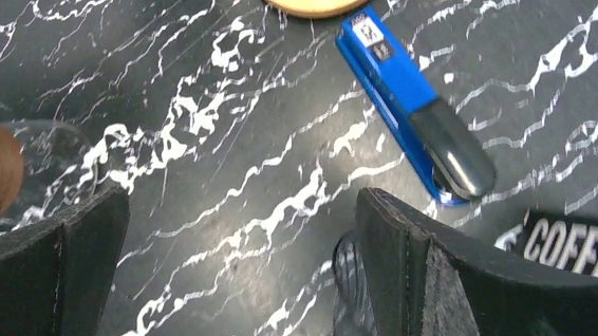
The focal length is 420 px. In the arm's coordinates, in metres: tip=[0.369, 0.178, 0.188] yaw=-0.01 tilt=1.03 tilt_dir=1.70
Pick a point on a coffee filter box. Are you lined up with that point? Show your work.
Coffee filter box: at (564, 240)
Spot straight below the gripper: (294, 199)
Error right in the image ≈ 0.156 m
Error up in the image ≈ -0.023 m
Image right, in the arm's axes = (cos(yaw), sin(yaw)) = (cos(-0.01), sin(-0.01)) = (1.000, -0.010)
Image up, in the arm's axes = (-sin(yaw), cos(yaw)) = (0.010, 1.000)
Move = error right · image right + error up · image up = 0.156 · (1.000, -0.010) + (-0.023) · (0.010, 1.000) = (0.156, -0.025) m
Goal = tip + move = (0.369, 0.178) + (0.156, -0.025) = (0.525, 0.153) m
Length of the move = √(0.156² + (-0.025)²) = 0.158 m
Lined up (within 0.02 m)? 0.158 ≥ 0.02, so no
